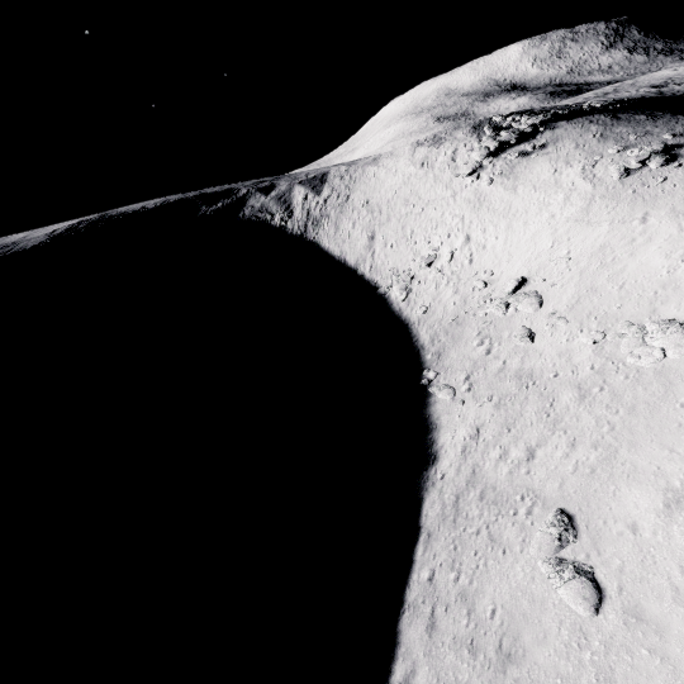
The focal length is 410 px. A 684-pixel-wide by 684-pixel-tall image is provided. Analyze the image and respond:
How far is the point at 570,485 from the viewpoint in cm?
1330

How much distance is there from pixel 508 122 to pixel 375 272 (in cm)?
2028

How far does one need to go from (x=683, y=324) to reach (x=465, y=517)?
1214cm

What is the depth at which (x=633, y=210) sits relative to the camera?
2460 cm

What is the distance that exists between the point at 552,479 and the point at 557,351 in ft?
27.2

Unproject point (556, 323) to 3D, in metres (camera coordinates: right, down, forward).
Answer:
(11.99, -1.05, 21.88)

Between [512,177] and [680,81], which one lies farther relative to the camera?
[680,81]

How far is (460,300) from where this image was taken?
2897 centimetres

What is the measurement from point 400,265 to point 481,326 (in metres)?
12.1

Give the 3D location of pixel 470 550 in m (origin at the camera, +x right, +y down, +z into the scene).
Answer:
(4.18, 6.66, 12.97)

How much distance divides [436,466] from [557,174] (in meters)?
26.6

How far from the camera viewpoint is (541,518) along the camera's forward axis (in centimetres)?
1277

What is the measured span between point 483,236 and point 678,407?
840 inches

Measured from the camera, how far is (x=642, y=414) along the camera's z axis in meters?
14.1

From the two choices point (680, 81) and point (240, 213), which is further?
point (680, 81)

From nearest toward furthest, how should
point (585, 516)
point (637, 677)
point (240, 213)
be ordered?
point (637, 677)
point (585, 516)
point (240, 213)

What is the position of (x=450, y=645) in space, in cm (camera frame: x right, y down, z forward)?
(284, 782, 1053)

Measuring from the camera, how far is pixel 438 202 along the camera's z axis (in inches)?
1458

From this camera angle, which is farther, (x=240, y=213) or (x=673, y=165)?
(x=240, y=213)

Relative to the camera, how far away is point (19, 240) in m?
49.6

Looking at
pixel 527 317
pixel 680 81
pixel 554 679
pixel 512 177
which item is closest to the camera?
pixel 554 679

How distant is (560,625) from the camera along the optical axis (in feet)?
31.8

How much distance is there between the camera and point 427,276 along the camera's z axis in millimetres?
32872
